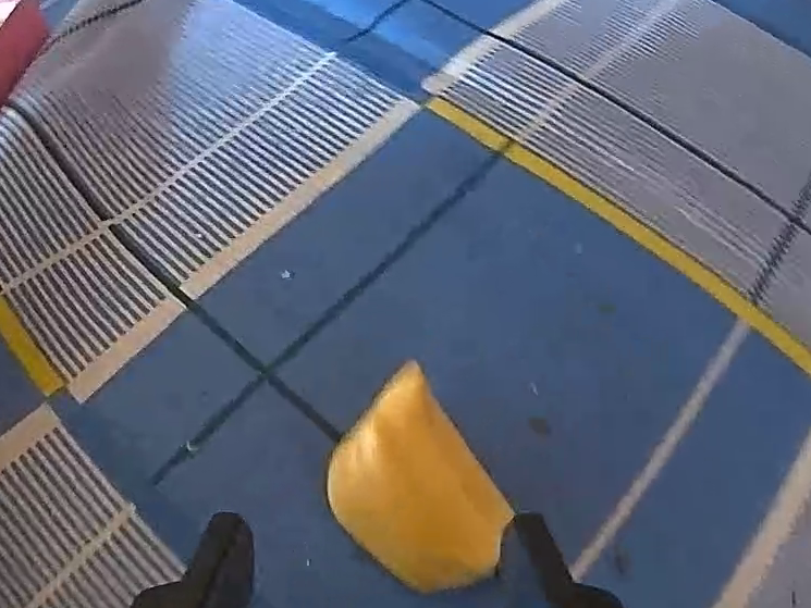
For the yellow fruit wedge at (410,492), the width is 3.3 cm.
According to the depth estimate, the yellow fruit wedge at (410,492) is 14.0 cm from the camera.
